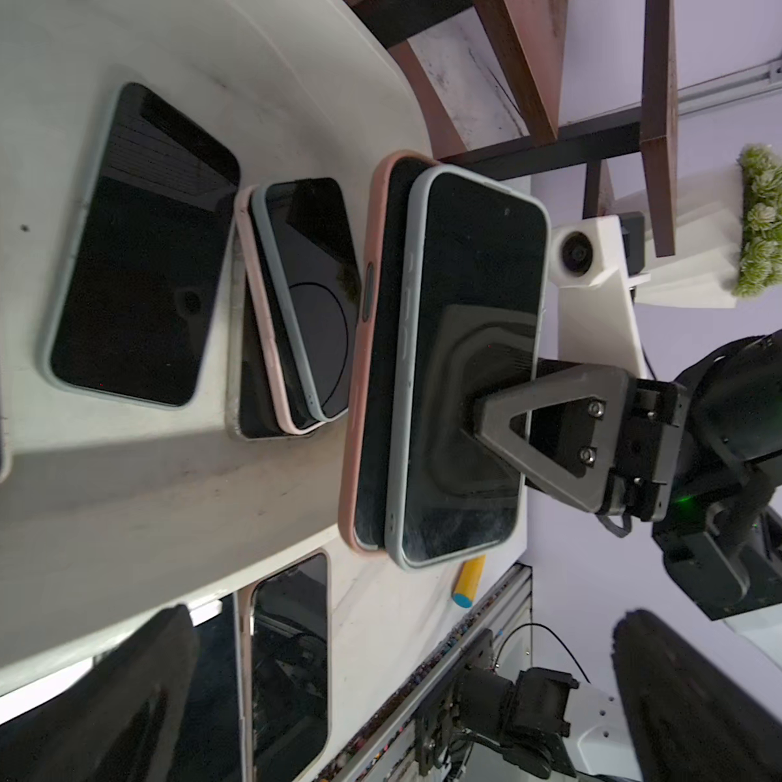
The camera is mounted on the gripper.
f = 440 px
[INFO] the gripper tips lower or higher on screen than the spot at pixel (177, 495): Lower
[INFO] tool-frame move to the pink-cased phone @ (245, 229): Left 3.9 in, up 1.9 in and forward 8.3 in
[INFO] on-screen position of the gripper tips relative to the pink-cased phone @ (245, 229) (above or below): Below
